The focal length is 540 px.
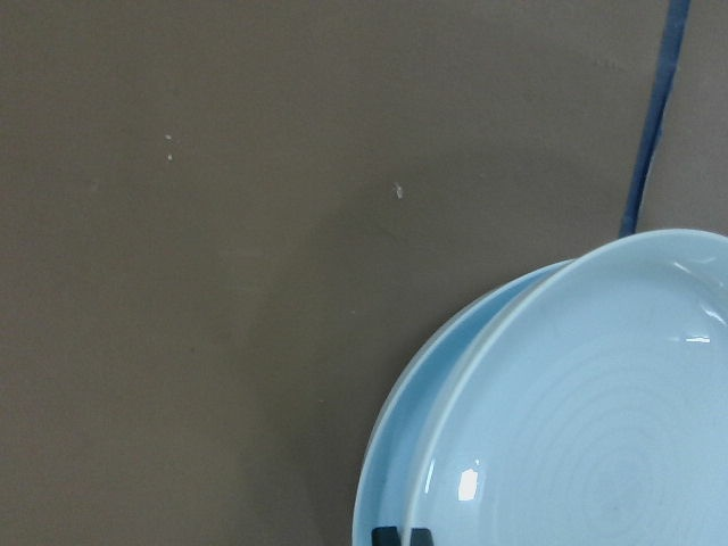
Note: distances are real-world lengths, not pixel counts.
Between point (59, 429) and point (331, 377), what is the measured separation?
0.09 metres

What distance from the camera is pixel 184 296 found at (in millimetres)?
169

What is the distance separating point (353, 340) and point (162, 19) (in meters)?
0.12

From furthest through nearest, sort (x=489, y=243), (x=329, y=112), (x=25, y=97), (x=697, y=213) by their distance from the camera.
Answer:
(x=697, y=213)
(x=489, y=243)
(x=329, y=112)
(x=25, y=97)

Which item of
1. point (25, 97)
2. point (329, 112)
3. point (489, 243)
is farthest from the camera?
point (489, 243)

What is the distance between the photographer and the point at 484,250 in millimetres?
199

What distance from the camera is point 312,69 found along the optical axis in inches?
6.73

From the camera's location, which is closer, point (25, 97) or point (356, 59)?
point (25, 97)

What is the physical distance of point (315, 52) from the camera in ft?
0.56

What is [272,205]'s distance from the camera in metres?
0.17

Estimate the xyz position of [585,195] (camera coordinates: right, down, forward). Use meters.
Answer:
(0.087, -0.034, 0.210)

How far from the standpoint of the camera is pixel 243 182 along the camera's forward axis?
17.0 centimetres

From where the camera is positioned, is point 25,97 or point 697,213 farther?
point 697,213

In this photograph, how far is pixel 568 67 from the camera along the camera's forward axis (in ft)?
0.65

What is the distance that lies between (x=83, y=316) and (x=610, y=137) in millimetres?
199

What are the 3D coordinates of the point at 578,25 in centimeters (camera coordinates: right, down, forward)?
(7.9, -9.5, 19.7)

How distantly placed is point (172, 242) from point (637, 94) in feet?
0.60

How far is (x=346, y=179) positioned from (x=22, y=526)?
0.15 metres

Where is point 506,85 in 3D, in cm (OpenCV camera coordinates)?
(5.1, -7.1, 19.2)

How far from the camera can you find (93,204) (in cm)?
15.7

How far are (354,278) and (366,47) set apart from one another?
0.250ft

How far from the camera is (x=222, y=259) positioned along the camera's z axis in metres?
0.17

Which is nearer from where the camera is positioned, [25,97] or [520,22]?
[25,97]
